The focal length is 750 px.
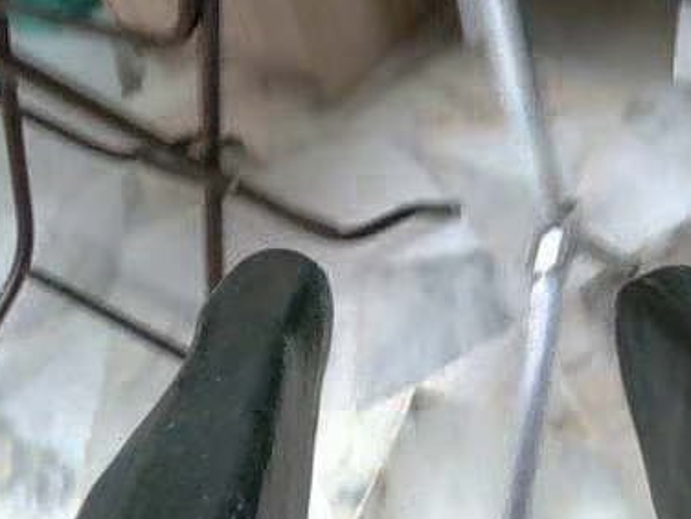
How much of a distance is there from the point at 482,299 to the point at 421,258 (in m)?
0.12

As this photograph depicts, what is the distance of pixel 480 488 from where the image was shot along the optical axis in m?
0.83

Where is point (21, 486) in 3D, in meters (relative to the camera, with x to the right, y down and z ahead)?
(-0.419, 0.297, 1.010)

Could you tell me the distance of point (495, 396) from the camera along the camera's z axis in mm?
900

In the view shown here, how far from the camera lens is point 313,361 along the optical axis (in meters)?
0.09

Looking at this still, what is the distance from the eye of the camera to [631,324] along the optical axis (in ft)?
0.32

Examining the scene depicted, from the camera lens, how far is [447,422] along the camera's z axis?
0.90m

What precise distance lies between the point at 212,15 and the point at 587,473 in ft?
2.05

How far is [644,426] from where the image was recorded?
98 mm

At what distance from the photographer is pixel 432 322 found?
3.261 feet

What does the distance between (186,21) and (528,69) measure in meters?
0.35

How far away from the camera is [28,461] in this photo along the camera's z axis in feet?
3.40

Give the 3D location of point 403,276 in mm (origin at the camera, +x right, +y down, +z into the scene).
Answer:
(85, 26, 1059)

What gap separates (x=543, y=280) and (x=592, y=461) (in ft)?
0.96

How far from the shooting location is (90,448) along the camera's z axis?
1019 millimetres

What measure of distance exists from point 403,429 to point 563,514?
21.6cm

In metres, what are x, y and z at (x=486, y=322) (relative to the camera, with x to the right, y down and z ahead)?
(0.188, 0.085, 0.971)
